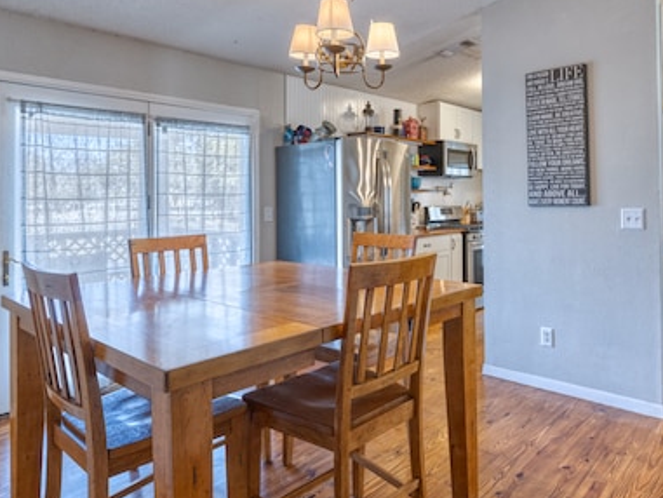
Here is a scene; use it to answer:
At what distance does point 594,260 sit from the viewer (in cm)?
294

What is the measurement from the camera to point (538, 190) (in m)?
3.14

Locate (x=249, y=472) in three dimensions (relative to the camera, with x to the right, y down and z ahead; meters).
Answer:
(-0.26, 0.73, 1.76)

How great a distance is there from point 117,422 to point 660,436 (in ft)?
8.28

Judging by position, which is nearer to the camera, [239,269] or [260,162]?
[239,269]

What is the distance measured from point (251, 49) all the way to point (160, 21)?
27.6 inches

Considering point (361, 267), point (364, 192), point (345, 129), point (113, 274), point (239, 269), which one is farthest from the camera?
point (345, 129)

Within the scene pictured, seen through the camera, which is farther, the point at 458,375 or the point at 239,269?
the point at 239,269

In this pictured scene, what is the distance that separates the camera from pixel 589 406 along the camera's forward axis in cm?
294

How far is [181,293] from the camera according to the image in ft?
6.88

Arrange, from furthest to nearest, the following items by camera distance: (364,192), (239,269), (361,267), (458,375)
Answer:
(364,192)
(239,269)
(458,375)
(361,267)

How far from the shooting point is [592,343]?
2.99 m

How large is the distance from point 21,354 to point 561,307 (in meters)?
2.80

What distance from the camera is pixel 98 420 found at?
4.73 feet

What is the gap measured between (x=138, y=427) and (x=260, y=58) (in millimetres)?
3079

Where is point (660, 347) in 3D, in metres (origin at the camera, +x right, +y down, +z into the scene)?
(1.84, 0.55, 2.71)

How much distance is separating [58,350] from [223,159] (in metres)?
2.73

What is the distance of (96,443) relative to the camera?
56.9 inches

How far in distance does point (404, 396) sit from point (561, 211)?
1.90m

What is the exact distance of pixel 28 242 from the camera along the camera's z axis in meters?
3.20

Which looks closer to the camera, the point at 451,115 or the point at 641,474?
the point at 641,474

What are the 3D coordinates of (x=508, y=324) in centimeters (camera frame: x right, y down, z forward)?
(122, 51, 341)

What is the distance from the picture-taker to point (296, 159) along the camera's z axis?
423 cm
